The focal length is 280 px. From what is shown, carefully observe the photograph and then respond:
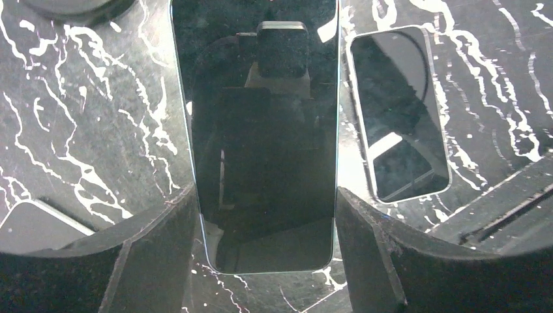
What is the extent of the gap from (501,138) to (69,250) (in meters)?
0.327

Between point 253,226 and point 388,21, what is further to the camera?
point 388,21

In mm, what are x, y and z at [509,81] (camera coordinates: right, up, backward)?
(221, 73, -258)

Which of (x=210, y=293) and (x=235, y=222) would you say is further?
(x=210, y=293)

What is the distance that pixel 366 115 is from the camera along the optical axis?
0.243m

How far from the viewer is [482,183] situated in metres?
0.258

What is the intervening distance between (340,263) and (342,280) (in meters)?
0.015

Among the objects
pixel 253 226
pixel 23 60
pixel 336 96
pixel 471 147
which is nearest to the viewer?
pixel 336 96

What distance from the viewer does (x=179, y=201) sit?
0.117 meters

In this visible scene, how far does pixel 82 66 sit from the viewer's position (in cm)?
23.1

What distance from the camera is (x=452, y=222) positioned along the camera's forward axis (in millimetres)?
259

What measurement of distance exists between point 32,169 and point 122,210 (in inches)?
3.13

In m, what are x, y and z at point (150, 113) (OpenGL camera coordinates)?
(-0.100, 0.039, -0.236)

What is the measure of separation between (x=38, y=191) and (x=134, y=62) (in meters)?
0.132

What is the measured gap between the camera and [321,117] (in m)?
0.133

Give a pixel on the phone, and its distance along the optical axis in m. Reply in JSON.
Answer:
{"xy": [265, 124], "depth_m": 0.135}

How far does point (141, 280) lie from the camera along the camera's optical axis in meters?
0.080

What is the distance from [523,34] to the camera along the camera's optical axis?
10.19 inches
